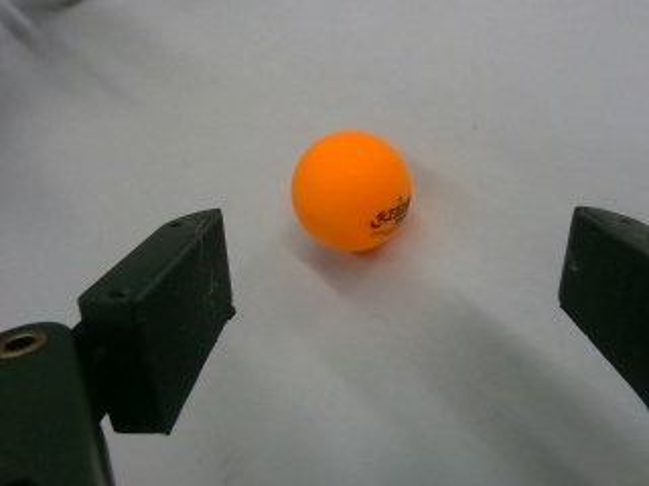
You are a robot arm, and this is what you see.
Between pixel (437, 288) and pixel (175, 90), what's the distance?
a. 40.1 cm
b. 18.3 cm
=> b
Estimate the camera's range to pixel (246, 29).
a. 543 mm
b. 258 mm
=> b
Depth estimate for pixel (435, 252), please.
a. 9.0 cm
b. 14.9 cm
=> b
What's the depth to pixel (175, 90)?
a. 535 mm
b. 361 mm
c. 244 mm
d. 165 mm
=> c
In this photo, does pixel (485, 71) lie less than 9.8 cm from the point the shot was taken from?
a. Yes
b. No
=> b
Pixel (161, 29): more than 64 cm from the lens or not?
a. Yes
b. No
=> b
